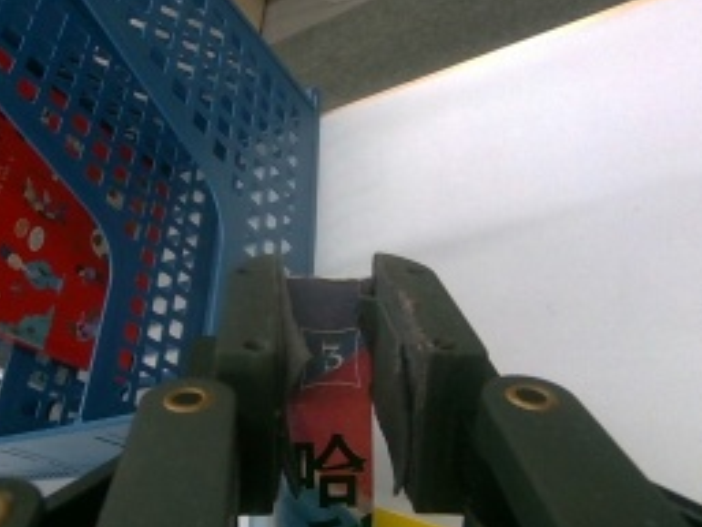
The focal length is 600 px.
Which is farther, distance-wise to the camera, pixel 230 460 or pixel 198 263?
pixel 198 263

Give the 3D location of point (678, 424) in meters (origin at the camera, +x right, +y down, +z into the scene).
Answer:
(0.131, 0.065, 0.259)

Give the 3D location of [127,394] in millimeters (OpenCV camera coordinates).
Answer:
(-128, 75, 325)

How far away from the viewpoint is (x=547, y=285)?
0.31m

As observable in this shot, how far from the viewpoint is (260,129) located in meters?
0.36

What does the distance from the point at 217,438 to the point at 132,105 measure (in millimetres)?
367

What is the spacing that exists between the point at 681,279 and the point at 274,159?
226mm

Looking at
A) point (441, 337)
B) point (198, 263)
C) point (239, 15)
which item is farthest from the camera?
point (198, 263)

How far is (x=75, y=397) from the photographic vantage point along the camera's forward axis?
0.38m

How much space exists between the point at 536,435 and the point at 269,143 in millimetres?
327

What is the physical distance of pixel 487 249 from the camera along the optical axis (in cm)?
33.5

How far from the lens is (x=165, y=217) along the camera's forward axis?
0.39 metres

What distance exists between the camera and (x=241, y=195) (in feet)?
1.07

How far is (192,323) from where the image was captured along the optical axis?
0.39 m

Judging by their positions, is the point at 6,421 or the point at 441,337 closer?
the point at 441,337

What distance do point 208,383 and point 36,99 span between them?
303 millimetres

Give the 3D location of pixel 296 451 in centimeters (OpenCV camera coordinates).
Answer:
(-0.8, 2.6, 8.1)

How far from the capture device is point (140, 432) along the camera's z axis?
61 mm

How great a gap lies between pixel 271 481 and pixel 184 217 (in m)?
0.35

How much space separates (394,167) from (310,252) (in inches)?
3.07

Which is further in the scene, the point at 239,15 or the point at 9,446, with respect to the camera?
the point at 239,15

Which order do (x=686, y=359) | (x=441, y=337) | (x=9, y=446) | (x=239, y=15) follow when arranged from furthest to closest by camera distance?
(x=239, y=15), (x=9, y=446), (x=686, y=359), (x=441, y=337)

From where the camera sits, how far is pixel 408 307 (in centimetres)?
8.7
